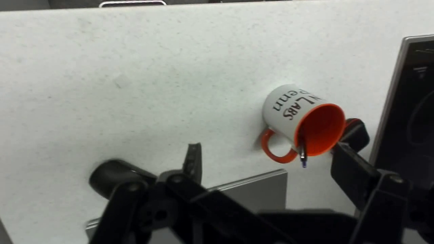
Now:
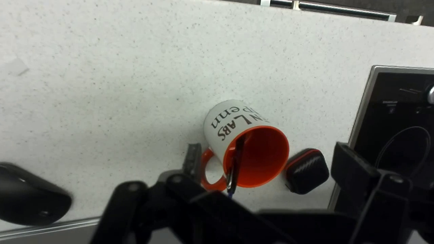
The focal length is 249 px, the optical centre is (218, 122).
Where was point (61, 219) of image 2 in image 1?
hidden
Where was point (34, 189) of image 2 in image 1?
[141, 177]
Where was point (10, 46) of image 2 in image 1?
[116, 64]
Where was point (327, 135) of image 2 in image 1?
[365, 105]
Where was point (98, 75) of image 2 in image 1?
[181, 78]
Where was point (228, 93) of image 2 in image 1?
[282, 79]
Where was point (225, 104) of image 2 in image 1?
[281, 89]
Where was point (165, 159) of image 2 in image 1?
[233, 141]
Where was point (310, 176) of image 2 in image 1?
[354, 143]
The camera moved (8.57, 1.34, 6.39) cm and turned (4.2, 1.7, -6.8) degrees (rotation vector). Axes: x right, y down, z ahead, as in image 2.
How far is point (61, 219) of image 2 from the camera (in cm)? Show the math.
Same point in image 1: hidden, so can't triangulate
Estimated depth ≈ 35.3 cm
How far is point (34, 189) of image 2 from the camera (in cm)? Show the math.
Same point in image 1: (141, 177)
Lens distortion: small
With the camera's turn undone = (141, 177) rotated by (-4.2, -1.7, 6.8) degrees = (124, 187)
Parallax in x = 124 − 34 = 90 px
Pixels from centre = 124 − 218 = -94 px
Depth = (focal length × move right − pixels from centre × move ahead) ÷ parallax = (249 × 8.57 − (-94) × 6.39) ÷ 90 = (2133.93 − (-600.66)) ÷ 90 = 2734.59 ÷ 90 = 30.4 cm
